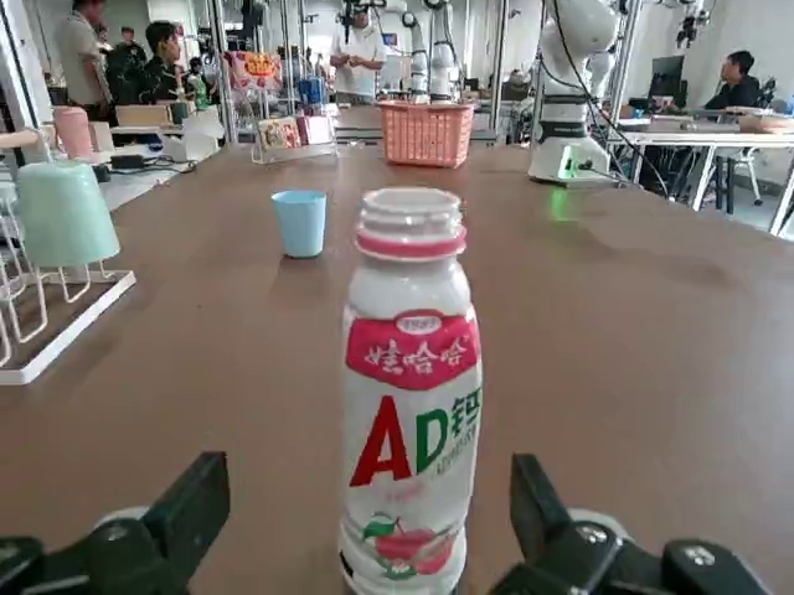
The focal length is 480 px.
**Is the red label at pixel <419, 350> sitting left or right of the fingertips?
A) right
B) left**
A

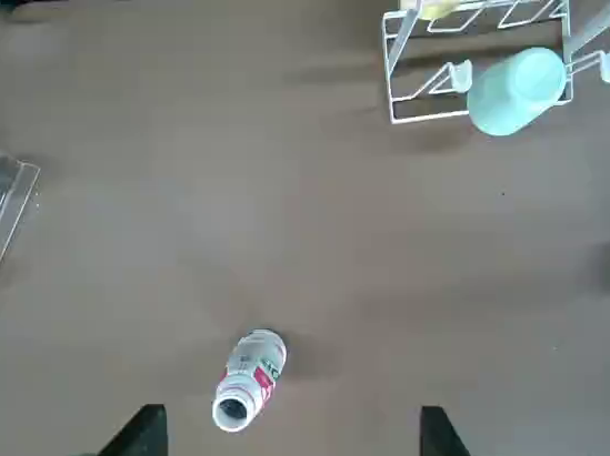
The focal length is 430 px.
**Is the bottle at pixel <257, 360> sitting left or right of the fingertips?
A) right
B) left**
B

